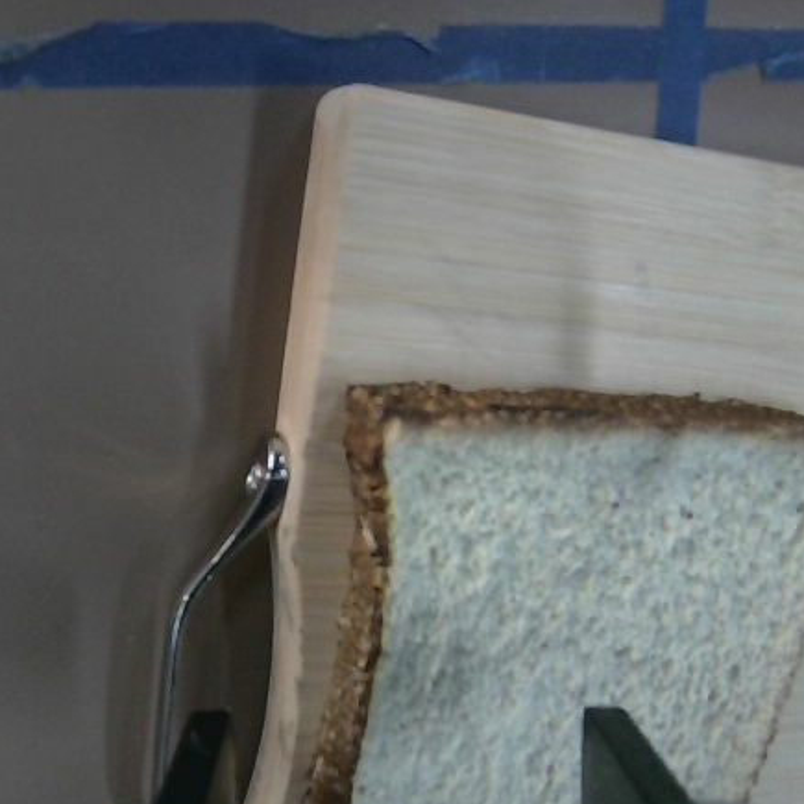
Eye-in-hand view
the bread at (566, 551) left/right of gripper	Right
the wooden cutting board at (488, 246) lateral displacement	Right 0.014 m
